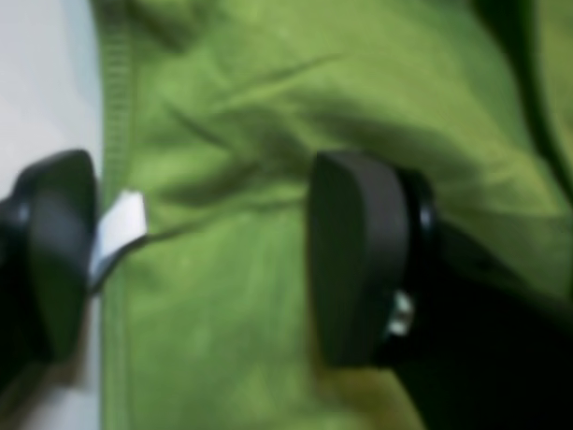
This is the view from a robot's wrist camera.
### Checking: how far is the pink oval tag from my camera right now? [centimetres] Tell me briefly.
I can't spot any pink oval tag.

### For this image, determine the depth of the small white tag. [centimetres] Tell me briefly.
Somewhere near 10.4 centimetres.

